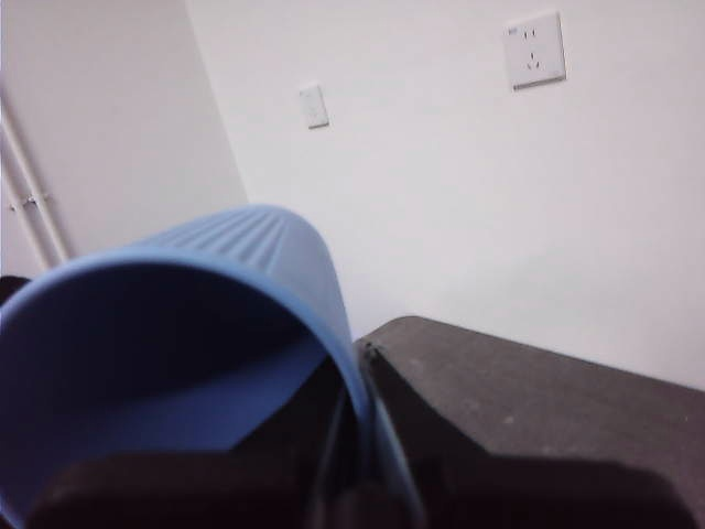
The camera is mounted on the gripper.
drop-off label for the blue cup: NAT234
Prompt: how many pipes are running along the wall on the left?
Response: two pipes

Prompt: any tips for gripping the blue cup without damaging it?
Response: grip gently, don't squeeze hard

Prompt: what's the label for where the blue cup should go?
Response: NAT234

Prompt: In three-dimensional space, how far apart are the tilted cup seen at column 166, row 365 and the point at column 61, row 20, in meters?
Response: 1.33 m

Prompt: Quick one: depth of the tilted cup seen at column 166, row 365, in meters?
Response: 0.16 m

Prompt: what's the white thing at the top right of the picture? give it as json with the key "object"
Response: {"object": "power outlet"}

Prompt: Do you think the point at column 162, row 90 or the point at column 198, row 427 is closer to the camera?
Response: The point at column 198, row 427

